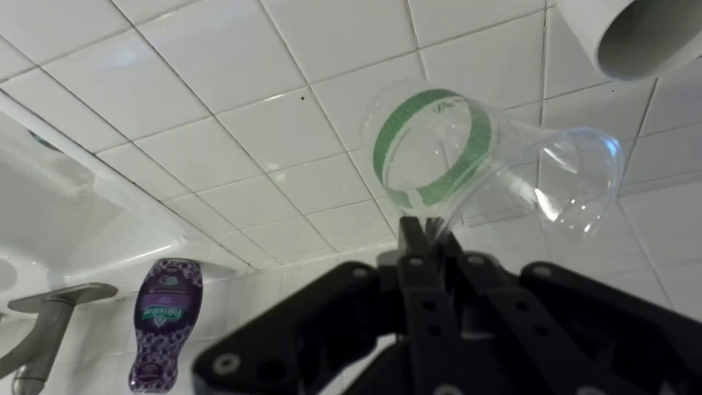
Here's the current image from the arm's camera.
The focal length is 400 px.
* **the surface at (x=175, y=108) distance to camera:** 43 centimeters.
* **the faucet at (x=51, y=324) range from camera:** 82 centimeters.
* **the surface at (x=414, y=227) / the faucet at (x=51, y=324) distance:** 95 centimeters.
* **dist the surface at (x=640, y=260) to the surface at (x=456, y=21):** 45 centimeters.
